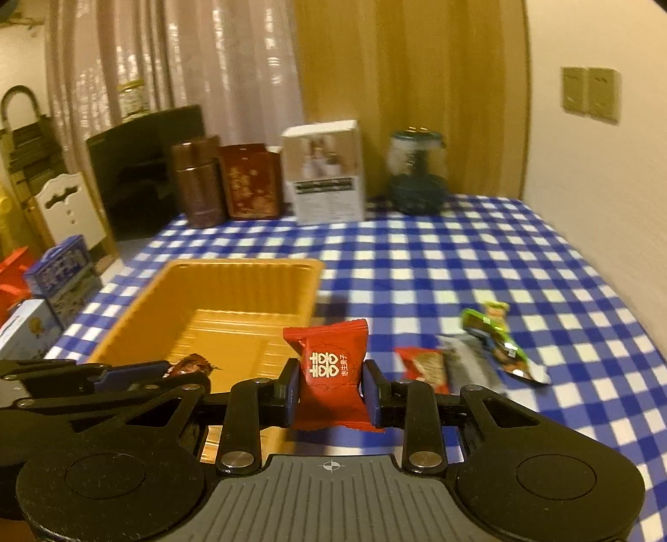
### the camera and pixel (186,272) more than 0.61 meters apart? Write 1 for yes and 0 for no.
0

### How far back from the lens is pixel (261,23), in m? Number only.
1.163

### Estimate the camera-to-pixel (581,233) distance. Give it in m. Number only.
0.454

